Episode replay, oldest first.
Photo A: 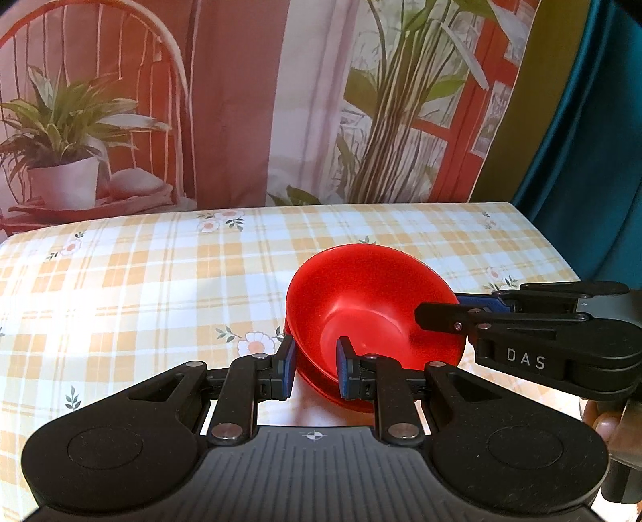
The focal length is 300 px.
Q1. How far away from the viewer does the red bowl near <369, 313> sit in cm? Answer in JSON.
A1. {"answer_cm": 22.7}

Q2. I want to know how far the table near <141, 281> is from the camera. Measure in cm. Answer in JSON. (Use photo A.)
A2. {"answer_cm": 27.3}

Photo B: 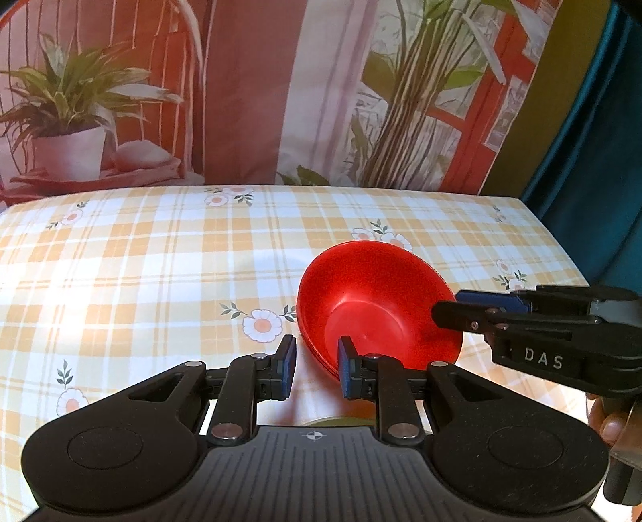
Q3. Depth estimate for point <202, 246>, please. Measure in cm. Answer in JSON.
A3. {"answer_cm": 28.3}

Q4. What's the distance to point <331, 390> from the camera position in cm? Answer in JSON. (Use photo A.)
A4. {"answer_cm": 14.9}

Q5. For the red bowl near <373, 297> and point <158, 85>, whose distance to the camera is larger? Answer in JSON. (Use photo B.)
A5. {"answer": "point <158, 85>"}

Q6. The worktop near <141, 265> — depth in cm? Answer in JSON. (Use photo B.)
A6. {"answer_cm": 25.2}

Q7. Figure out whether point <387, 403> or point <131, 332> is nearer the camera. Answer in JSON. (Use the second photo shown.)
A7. {"answer": "point <387, 403>"}

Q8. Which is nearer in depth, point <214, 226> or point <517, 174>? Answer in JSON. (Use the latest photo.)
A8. {"answer": "point <214, 226>"}

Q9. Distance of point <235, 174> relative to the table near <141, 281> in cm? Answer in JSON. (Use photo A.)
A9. {"answer_cm": 23.4}

